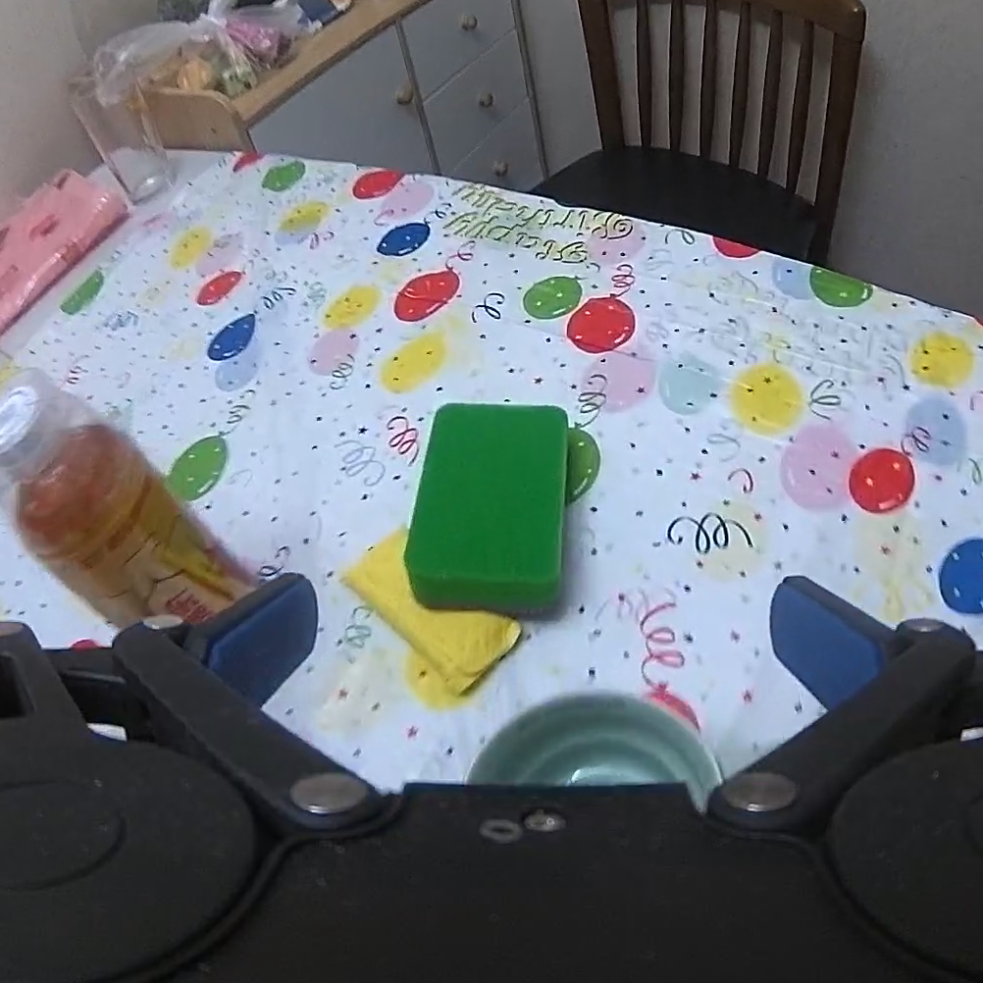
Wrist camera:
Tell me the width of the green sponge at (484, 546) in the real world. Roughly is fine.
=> Approximately 7 cm.
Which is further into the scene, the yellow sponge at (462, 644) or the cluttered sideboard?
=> The cluttered sideboard.
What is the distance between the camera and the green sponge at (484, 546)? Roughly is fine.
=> Approximately 32 cm.
